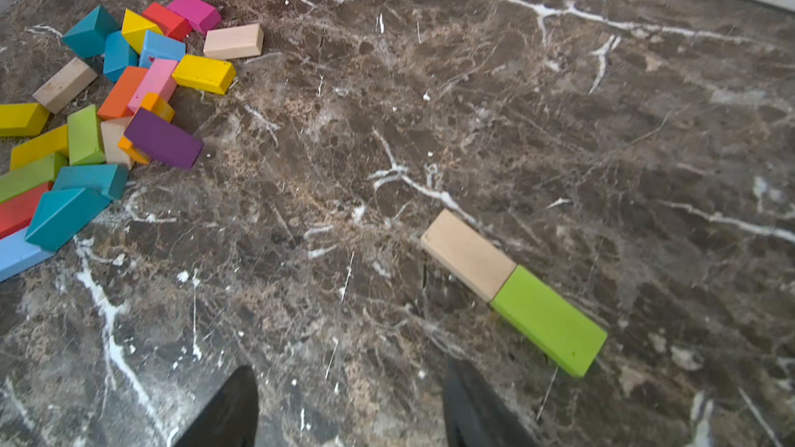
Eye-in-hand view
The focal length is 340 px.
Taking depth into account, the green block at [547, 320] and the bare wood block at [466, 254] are 5.9 cm apart.
